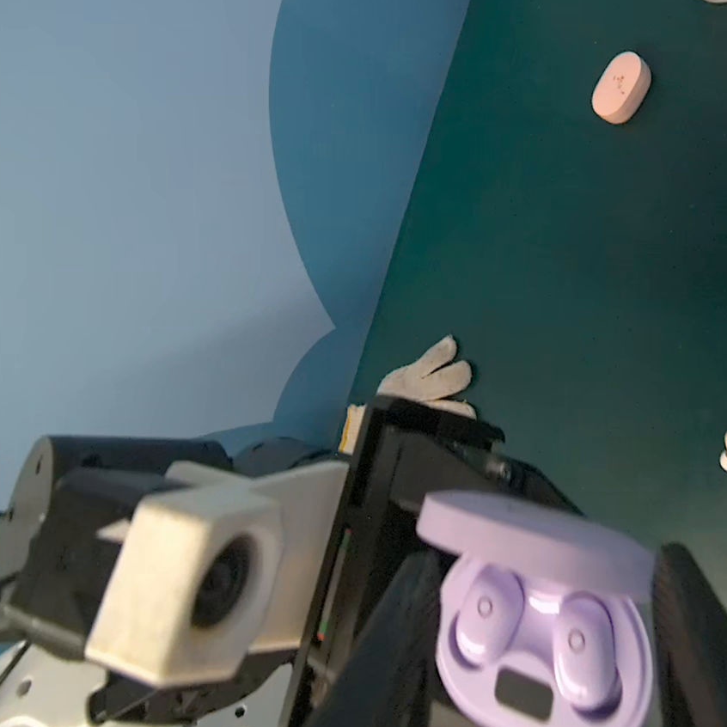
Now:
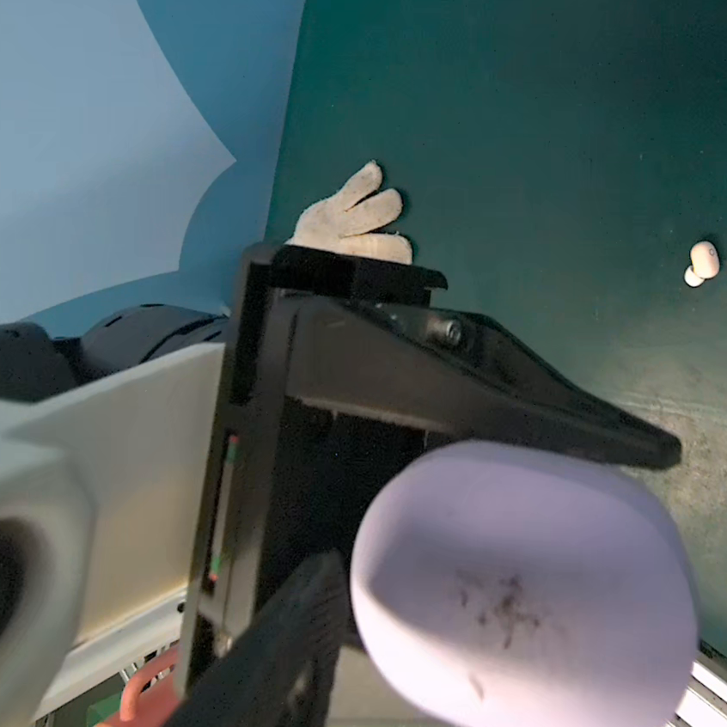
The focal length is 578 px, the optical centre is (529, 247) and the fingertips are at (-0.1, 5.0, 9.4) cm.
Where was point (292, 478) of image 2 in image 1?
[386, 565]
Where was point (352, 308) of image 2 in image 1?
[440, 444]
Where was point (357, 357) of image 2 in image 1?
[441, 479]
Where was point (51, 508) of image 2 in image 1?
[269, 535]
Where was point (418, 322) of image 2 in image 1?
[482, 461]
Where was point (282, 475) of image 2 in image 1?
[379, 563]
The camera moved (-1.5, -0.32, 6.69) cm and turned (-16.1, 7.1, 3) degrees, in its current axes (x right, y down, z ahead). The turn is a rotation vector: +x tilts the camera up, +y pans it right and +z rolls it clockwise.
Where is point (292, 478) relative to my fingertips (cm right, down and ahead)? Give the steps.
Match in image 1: (386, 565)
Lens distortion: small, but non-square pixels can throw off triangulation
Depth ≈ 12.7 cm
Right of the camera ≈ -5.2 cm
Down from the camera ≈ 4.8 cm
From the fingertips = (right, down, depth) - fingertips = (-5.2, 4.8, 12.7) - (-0.1, 5.0, 9.4) = (-5.1, -0.2, 3.3) cm
Is that point where the fingertips would close? no
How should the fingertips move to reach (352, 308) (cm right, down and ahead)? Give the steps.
Match in image 1: (440, 444)
Lens distortion: small, but non-square pixels can throw off triangulation
Depth ≈ 12.5 cm
Right of the camera = (x - centre x) * depth / focal length = (352 - 529) * 12.5 / 578 = -3.8 cm
Down from the camera = (y - centre y) * depth / focal length = (308 - 247) * 12.5 / 578 = 1.3 cm
From the fingertips = (right, down, depth) - fingertips = (-3.8, 1.3, 12.5) - (-0.1, 5.0, 9.4) = (-3.7, -3.7, 3.1) cm
Is that point where the fingertips would close? no
